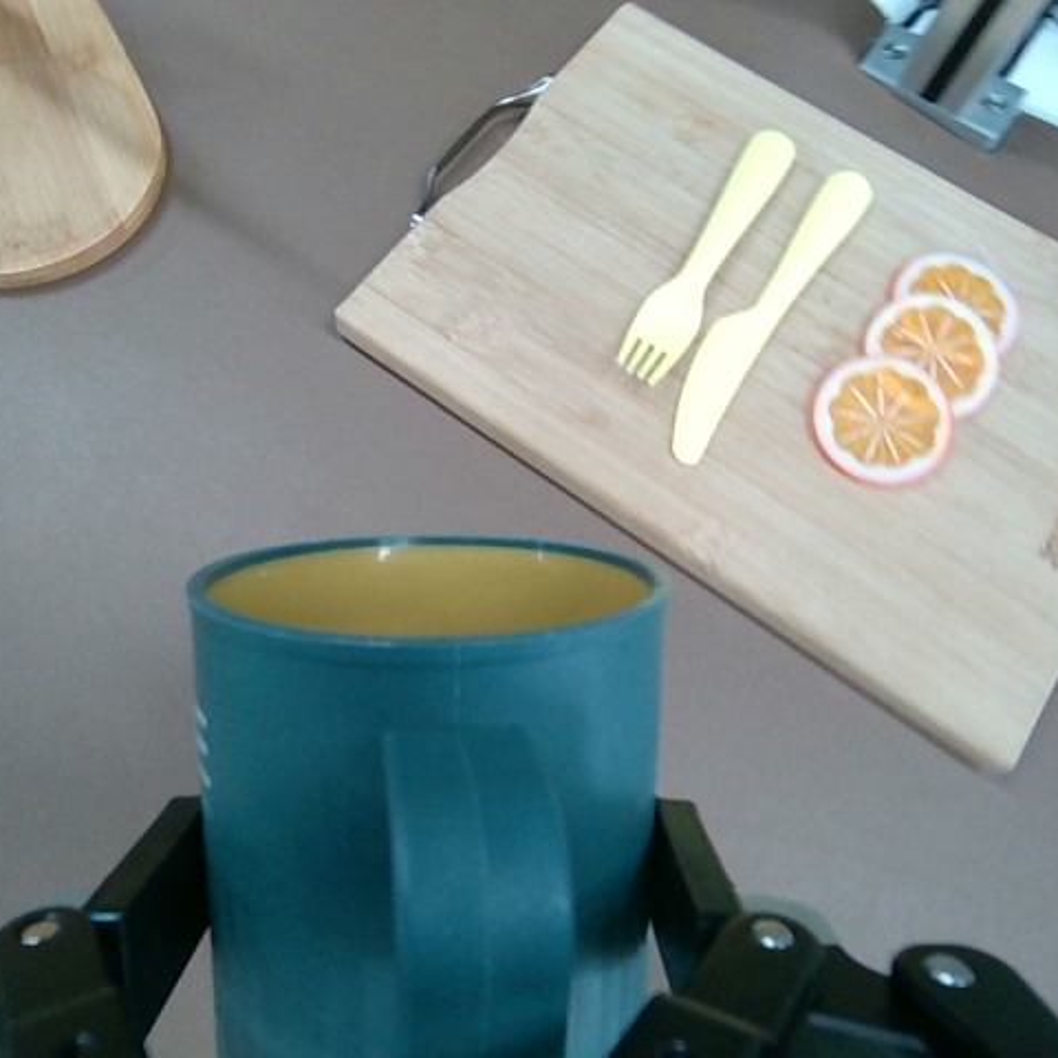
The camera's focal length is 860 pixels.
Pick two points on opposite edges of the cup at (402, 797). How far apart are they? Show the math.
Real size ≈ 7.1 cm
Edges: (201, 797), (653, 797)
Size in pixels = 653 - 201 = 452 px
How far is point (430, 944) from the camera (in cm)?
9.5
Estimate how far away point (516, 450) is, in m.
0.36
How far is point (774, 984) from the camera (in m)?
0.10
